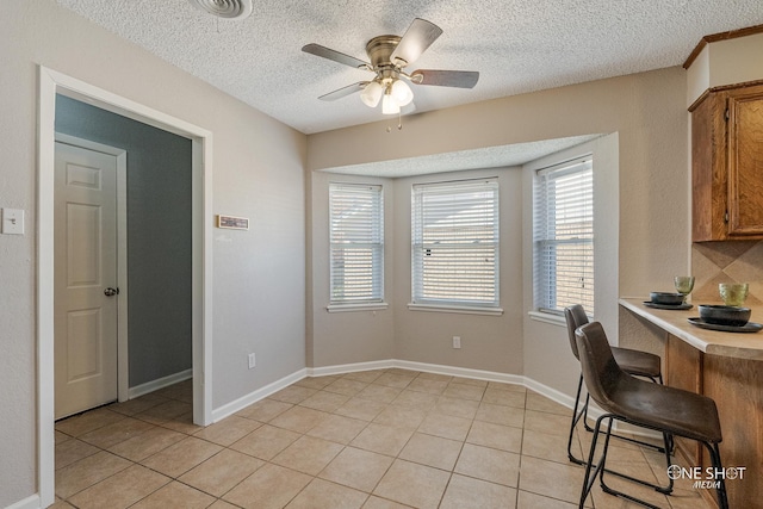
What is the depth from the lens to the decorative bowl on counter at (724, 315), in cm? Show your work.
Edges: (698, 313), (750, 317)
Physical size parallel to the image plane ≈ 22.2 cm
Size in the image = √((750 - 698)² + (317 - 313)²) = 52 px
Focal length ≈ 340 px
Distance = focal length × physical size / size in the image = 340 × 22.2 / 52 = 145.2 cm
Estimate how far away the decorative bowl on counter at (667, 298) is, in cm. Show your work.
Edges: (649, 297), (685, 299)
Physical size parallel to the image plane ≈ 20.9 cm
Size in the image = √((685 - 649)² + (299 - 297)²) = 36 px
Distance = focal length × physical size / size in the image = 340 × 20.9 / 36 = 197.4 cm
